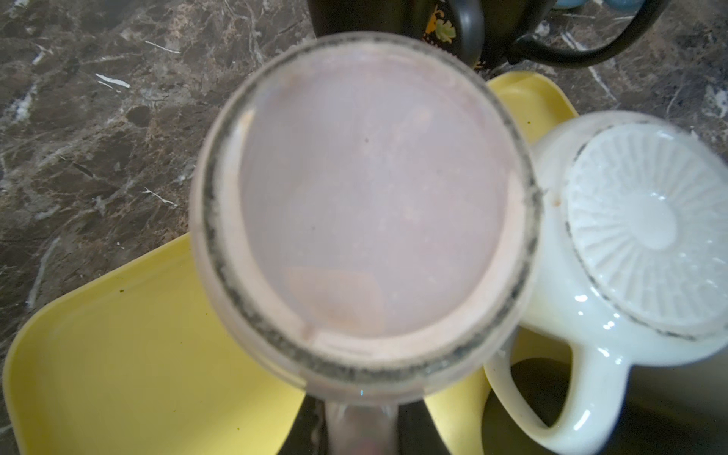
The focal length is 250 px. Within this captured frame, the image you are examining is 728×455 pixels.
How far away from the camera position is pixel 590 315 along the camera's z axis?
0.082 meters

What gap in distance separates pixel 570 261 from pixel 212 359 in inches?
7.16

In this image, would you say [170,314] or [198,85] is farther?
[198,85]

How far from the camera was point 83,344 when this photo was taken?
147mm

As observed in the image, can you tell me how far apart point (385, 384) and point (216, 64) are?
23.6 cm

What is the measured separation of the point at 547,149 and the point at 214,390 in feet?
0.656

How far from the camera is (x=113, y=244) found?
6.44 inches

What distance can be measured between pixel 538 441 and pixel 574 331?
0.146 ft

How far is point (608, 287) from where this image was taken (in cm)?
8.3

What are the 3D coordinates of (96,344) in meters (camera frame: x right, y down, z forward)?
(-0.154, 0.063, 0.148)

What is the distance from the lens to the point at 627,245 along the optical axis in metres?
0.087

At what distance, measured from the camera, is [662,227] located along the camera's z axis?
90 mm

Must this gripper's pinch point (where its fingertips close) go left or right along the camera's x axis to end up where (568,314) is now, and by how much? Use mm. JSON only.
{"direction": "right", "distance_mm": 69}

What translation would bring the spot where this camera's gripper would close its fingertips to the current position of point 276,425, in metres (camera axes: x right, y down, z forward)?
(-0.048, 0.055, 0.052)

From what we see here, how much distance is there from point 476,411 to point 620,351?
0.099m

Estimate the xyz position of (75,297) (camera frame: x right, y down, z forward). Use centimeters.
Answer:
(-16.5, 3.8, 14.6)

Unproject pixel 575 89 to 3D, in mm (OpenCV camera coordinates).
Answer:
(178, -108, 211)

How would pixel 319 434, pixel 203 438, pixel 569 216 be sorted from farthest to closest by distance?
pixel 203 438
pixel 569 216
pixel 319 434

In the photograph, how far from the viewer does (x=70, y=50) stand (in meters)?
0.189

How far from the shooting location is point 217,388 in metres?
0.148

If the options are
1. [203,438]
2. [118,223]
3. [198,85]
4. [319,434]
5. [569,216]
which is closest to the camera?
[319,434]

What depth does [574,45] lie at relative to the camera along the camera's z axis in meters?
0.220

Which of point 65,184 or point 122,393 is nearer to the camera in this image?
point 122,393

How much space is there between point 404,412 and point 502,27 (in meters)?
0.222

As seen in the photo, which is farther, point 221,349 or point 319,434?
point 221,349

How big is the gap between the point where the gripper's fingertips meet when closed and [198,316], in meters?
0.115

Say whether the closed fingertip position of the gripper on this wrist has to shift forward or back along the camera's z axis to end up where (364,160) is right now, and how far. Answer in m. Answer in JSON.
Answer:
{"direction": "back", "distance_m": 0.037}
